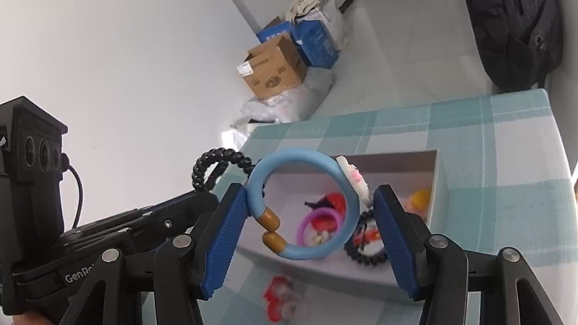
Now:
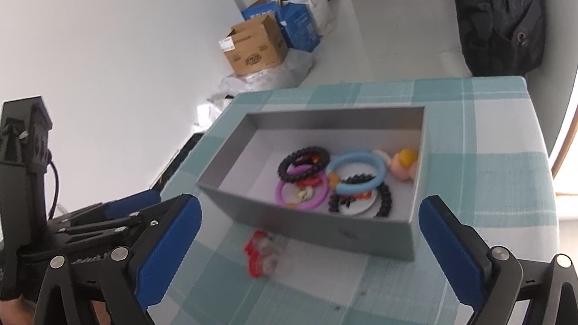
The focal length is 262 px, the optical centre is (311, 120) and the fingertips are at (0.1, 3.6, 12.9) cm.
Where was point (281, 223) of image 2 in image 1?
[299, 270]
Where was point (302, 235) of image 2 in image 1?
[319, 281]
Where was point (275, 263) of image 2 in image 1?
[294, 308]
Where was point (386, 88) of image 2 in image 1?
[402, 116]
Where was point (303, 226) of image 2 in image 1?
[320, 273]
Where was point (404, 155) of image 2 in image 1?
[417, 198]
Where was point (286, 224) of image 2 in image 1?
[303, 271]
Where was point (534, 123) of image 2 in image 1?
[558, 145]
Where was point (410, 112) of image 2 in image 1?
[422, 155]
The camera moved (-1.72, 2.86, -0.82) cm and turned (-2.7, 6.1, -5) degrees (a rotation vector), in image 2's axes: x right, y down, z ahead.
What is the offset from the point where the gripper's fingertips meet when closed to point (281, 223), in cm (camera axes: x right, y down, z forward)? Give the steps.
Same point in image 1: (299, 270)
Lens distortion: too large to triangulate
Depth by eye ~ 18.4 cm
Right of the camera ~ -2.3 cm
Down from the camera ~ 7.6 cm
Offset = (right, down, depth) - fingertips = (-2.3, 7.6, 18.4) - (0.1, 3.6, 12.9) = (-2.4, 4.0, 5.5) cm
Is that point where the fingertips would close? no
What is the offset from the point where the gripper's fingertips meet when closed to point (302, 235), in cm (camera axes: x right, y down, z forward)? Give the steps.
Same point in image 1: (319, 281)
Lens distortion: too large to triangulate
Depth by eye ~ 18.6 cm
Right of the camera ~ -0.7 cm
Down from the camera ~ 8.7 cm
Offset = (right, down, depth) - fingertips = (-0.7, 8.7, 18.6) - (0.1, 3.6, 12.9) = (-0.8, 5.1, 5.7) cm
Is that point where the fingertips would close? no
